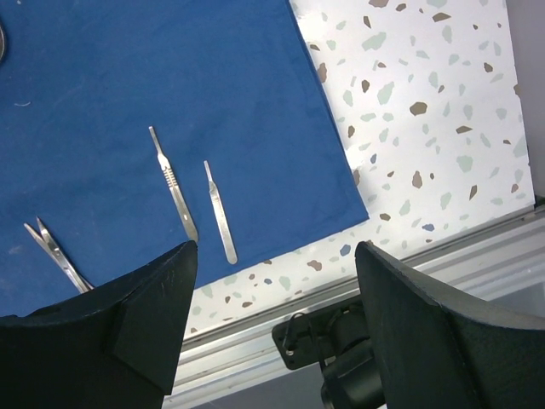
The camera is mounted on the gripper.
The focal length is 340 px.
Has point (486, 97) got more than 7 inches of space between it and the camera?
yes

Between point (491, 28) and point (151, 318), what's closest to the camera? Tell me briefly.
Comparing how far point (491, 28) and point (151, 318) are from the camera, the nearer is point (151, 318).

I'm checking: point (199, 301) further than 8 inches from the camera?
yes

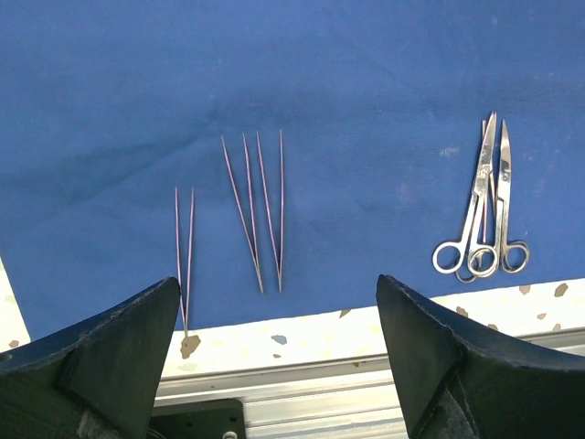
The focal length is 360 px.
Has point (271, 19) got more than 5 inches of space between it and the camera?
yes

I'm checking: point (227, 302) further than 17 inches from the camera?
no

